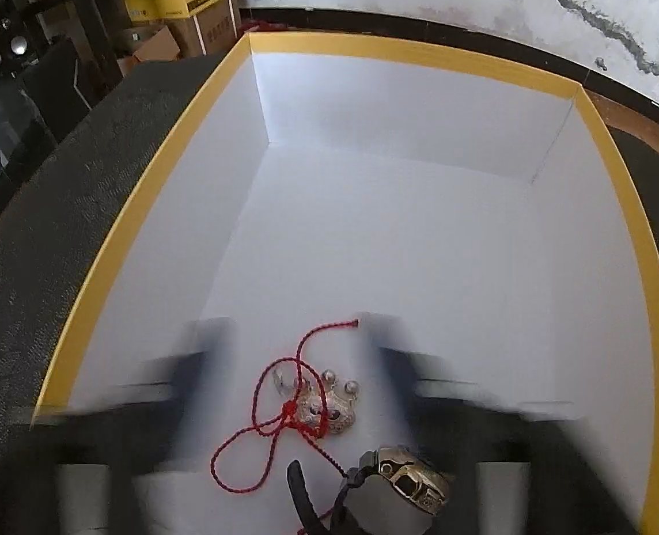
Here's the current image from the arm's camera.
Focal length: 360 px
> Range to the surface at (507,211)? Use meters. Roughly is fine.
0.25
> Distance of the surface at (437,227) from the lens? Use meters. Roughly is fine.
0.25
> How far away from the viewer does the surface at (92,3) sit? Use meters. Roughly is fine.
0.48
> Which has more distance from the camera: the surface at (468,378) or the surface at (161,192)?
surface at (468,378)
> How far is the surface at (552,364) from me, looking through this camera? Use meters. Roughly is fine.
0.20
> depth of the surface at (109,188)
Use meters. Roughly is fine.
0.27
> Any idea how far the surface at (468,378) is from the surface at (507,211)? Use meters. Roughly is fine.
0.14
